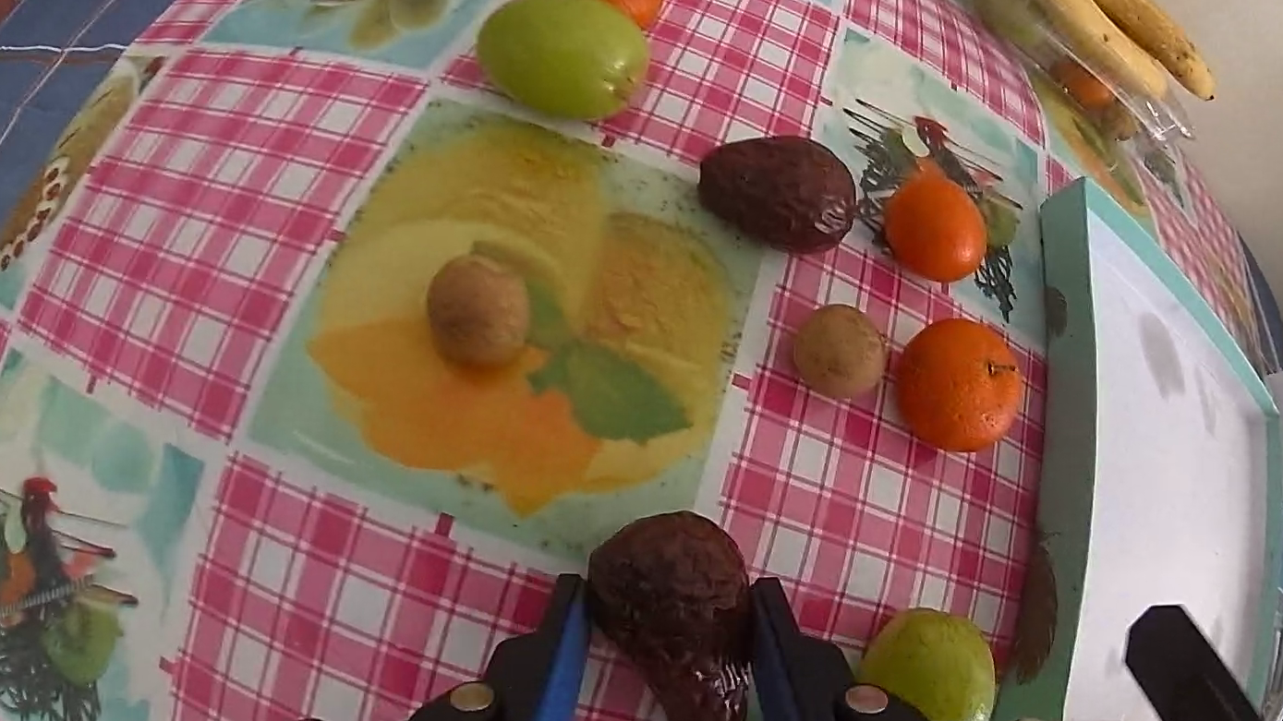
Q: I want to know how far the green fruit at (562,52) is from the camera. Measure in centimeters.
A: Roughly 12.2 centimeters.
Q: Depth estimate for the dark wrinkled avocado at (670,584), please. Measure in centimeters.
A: Roughly 10.7 centimeters.
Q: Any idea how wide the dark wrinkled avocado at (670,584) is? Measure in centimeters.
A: Roughly 2.8 centimeters.
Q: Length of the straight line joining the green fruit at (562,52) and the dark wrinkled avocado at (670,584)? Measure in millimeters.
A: Roughly 134 millimeters.
